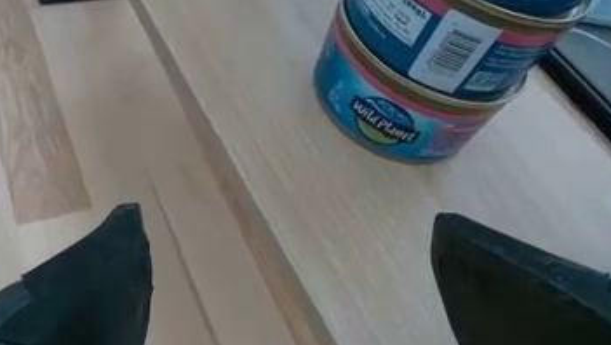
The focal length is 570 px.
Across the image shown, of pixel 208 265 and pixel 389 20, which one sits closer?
pixel 389 20

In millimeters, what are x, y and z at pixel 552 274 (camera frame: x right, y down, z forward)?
(34, 14, 82)

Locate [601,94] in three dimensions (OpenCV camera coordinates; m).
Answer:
(0.295, -0.079, 0.595)

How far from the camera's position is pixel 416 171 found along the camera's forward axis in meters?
0.251

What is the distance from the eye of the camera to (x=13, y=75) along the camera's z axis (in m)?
0.383

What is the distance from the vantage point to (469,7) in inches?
7.32

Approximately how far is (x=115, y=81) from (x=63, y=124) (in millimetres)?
58

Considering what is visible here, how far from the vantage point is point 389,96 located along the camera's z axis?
223mm

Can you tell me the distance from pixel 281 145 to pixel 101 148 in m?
0.189

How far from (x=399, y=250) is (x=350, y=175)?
37 millimetres

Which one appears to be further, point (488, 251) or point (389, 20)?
point (389, 20)

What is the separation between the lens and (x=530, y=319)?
0.081m

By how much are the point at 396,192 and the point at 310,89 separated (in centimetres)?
6.1

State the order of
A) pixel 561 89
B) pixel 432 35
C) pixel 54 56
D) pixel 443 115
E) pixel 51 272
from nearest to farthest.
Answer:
pixel 51 272 → pixel 432 35 → pixel 443 115 → pixel 54 56 → pixel 561 89

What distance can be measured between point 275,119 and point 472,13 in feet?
0.300

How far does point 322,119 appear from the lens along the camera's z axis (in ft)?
0.824

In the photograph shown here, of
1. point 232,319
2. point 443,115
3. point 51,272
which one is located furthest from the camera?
point 232,319

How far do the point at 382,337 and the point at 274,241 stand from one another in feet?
0.160

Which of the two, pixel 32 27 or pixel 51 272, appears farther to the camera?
pixel 32 27

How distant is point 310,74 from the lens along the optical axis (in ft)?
0.877

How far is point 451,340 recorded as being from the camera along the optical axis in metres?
0.205

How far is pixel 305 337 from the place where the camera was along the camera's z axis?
34.7 cm

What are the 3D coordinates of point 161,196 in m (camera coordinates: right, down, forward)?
(-0.096, 0.015, 0.368)
